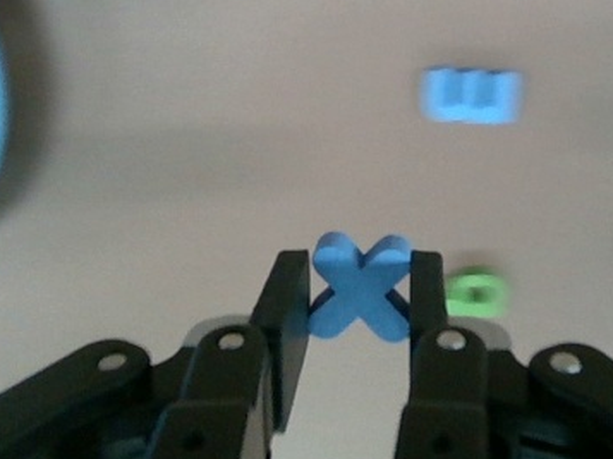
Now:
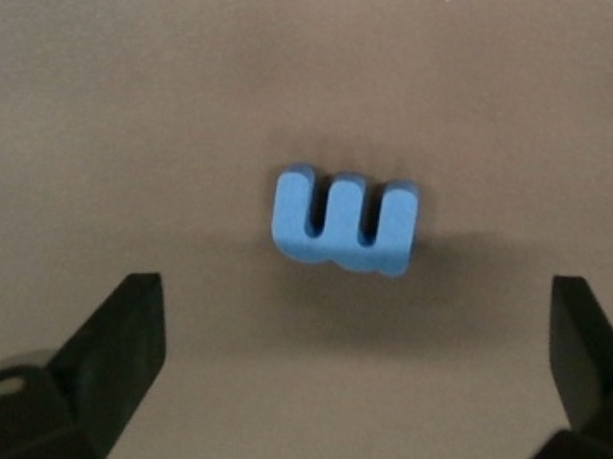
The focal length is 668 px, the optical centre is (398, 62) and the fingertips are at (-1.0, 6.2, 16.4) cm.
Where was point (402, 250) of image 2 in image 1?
[510, 107]
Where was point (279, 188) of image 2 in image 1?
[426, 80]
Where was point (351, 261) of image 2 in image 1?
[477, 118]
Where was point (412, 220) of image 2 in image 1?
[515, 90]
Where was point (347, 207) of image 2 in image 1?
[472, 87]
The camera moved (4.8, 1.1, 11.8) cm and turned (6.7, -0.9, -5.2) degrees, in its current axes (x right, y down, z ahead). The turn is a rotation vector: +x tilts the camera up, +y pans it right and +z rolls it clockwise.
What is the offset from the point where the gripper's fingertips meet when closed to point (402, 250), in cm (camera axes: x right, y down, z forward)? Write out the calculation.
In image 1: (510, 107)
Lens distortion: small
Corrected for the turn = (510, 107) rotated by (-6.7, 0.9, 5.2) degrees = (514, 197)
Parallax in x = 514 - 402 = 112 px
Pixels from centre = 514 - 398 = 116 px
Depth = (focal length * move right - pixels from centre * move ahead) / parallax = (668 * 4.8 - 116 * 11.8) / 112 = (3206.4 - 1368.8) / 112 = 1837.6 / 112 = 16.4 cm
Right of the camera = (x - centre x) * depth / focal length = (402 - 398) * 16.4 / 668 = 0.1 cm
Down from the camera = (y - centre y) * depth / focal length = (250 - 62) * 16.4 / 668 = 4.6 cm
From the fingertips = (right, down, depth) - fingertips = (0.1, 4.6, 16.4) - (-1.0, 6.2, 16.4) = (1.1, -1.6, 0.0) cm
Between the fingers? maybe
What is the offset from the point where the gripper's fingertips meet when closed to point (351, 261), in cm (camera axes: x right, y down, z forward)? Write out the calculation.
In image 1: (477, 118)
Lens distortion: small
Corrected for the turn = (477, 118) rotated by (-6.7, 0.9, 5.2) degrees = (480, 206)
Parallax in x = 480 - 351 = 129 px
Pixels from centre = 480 - 398 = 82 px
Depth = (focal length * move right - pixels from centre * move ahead) / parallax = (668 * 4.8 - 82 * 11.8) / 129 = (3206.4 - 967.6) / 129 = 2238.8 / 129 = 17.4 cm
Right of the camera = (x - centre x) * depth / focal length = (351 - 398) * 17.4 / 668 = -1.2 cm
Down from the camera = (y - centre y) * depth / focal length = (261 - 62) * 17.4 / 668 = 5.2 cm
From the fingertips = (right, down, depth) - fingertips = (-1.2, 5.2, 17.4) - (-1.0, 6.2, 16.4) = (-0.2, -1.0, 1.0) cm
Between the fingers? maybe
